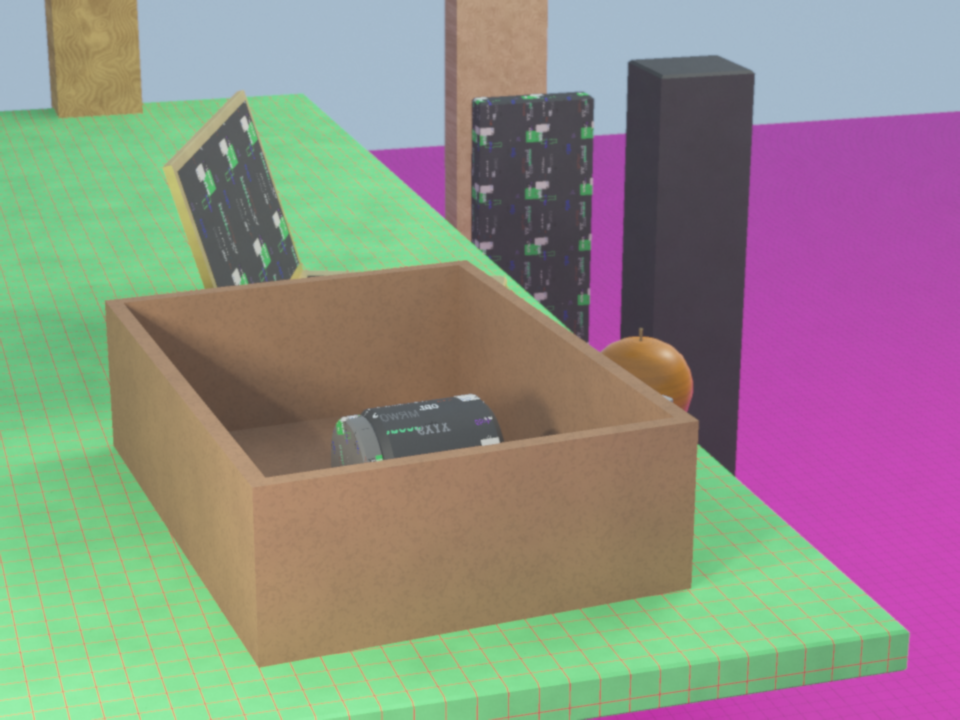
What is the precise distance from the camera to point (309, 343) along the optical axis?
5.292 ft

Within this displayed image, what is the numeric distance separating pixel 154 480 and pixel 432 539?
288mm

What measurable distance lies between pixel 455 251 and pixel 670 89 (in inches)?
27.70

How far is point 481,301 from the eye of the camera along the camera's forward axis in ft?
5.269

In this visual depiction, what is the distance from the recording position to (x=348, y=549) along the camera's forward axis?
1.237m

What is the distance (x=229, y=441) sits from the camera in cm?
127.0

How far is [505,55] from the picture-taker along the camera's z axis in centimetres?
376.6

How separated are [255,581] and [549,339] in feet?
1.181

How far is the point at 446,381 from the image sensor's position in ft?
5.483

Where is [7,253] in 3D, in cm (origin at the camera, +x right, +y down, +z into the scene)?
(-49.2, -11.1, 210.0)

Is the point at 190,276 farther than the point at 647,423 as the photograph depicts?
Yes

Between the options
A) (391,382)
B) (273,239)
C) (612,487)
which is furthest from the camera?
(273,239)

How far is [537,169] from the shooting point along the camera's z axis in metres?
3.051

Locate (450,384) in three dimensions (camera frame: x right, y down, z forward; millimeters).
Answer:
(-24, 20, 1674)

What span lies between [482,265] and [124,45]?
871mm

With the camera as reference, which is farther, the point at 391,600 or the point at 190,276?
the point at 190,276

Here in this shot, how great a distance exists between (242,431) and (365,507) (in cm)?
39.7

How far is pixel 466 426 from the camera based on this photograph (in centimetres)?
138.8

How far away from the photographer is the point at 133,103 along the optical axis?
2.743 metres

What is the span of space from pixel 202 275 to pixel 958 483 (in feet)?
7.235

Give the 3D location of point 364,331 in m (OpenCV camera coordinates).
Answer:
(-0.093, -0.023, 1.628)

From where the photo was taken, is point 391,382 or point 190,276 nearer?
point 391,382

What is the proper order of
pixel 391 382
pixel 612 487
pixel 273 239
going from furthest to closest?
pixel 273 239, pixel 391 382, pixel 612 487
